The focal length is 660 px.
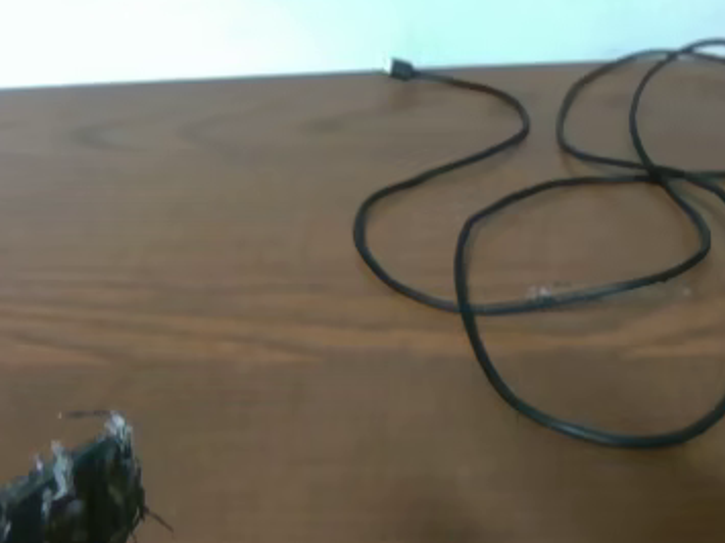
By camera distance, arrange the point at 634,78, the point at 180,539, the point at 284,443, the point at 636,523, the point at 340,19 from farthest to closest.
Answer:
the point at 340,19 → the point at 634,78 → the point at 284,443 → the point at 180,539 → the point at 636,523

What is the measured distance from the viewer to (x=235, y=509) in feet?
0.87

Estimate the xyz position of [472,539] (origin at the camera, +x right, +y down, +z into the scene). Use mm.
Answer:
(40, 97, 238)

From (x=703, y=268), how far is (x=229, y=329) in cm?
24.8

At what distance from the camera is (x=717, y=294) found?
0.31 metres

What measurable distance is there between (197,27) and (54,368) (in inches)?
14.12

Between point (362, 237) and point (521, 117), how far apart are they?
7.15 inches

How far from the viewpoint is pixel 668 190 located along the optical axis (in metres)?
0.39

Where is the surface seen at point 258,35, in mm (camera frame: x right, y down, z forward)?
(-89, -206, 587)

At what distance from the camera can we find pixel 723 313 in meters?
0.30

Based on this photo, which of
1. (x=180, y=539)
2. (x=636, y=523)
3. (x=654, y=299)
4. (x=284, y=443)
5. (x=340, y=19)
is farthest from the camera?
(x=340, y=19)

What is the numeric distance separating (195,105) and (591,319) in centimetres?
40.1

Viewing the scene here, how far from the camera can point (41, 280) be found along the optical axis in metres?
0.40

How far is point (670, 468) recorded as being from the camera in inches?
9.70

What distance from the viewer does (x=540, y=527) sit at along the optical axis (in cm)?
23.8

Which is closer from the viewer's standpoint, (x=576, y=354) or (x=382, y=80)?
(x=576, y=354)

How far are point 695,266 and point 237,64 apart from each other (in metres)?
0.44

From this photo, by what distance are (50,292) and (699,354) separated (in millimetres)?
344

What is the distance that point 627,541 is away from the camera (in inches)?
8.94

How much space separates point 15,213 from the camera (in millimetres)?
470

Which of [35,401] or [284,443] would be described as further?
[35,401]

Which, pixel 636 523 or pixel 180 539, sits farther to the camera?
pixel 180 539

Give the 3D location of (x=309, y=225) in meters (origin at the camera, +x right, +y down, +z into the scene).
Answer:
(-0.031, -0.028, 0.414)
